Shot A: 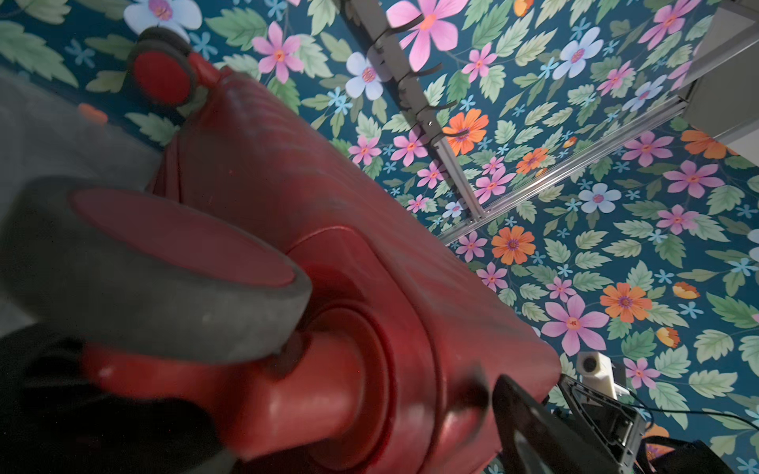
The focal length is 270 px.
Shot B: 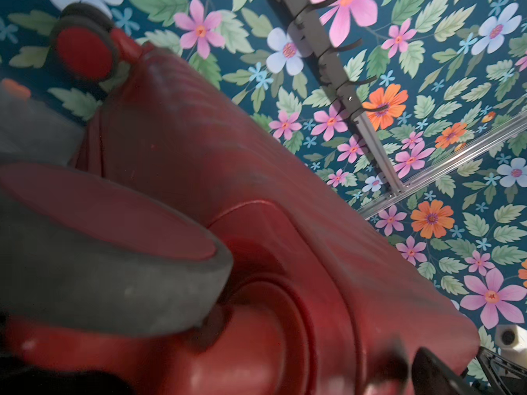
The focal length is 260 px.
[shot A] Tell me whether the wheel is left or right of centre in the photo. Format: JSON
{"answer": "left"}

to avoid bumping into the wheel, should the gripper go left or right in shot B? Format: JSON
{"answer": "right"}

